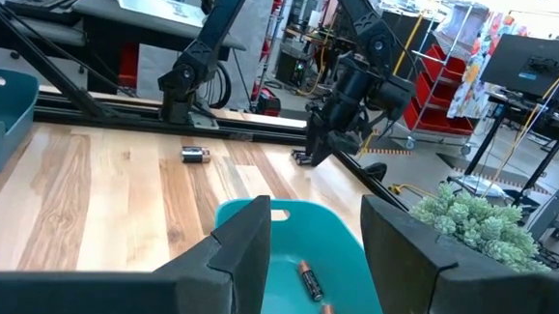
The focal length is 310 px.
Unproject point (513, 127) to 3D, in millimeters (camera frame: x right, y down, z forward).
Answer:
(2102, -269, 2768)

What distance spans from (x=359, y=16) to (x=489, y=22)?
12.455ft

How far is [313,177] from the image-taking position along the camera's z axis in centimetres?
62.3

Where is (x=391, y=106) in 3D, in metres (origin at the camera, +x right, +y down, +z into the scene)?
(0.204, -0.092, 0.569)

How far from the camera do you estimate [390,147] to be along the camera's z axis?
3.647m

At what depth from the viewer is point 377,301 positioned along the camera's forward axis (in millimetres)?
290

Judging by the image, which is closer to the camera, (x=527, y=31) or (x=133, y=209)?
(x=133, y=209)

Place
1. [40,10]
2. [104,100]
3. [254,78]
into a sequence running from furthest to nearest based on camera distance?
[254,78], [40,10], [104,100]

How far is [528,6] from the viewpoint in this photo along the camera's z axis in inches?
133.57

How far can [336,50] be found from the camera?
14.719ft

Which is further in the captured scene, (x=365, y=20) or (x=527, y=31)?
(x=527, y=31)

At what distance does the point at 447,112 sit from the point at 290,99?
1.944 metres

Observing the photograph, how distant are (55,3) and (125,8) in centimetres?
25.2

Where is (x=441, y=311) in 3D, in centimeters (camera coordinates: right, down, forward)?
(3.2, 3.1, 6.2)

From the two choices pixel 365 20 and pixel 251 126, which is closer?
pixel 365 20

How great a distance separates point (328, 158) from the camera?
0.727 meters

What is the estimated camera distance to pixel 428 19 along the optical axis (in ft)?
11.700

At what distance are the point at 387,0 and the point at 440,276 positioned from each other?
4.715 metres

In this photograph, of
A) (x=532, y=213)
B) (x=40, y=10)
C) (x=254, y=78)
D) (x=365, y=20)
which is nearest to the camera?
(x=365, y=20)

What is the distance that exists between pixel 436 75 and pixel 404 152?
92.4 cm

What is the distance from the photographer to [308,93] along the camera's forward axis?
466.6cm

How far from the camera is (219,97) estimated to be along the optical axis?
1494mm

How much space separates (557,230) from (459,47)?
6.816 feet
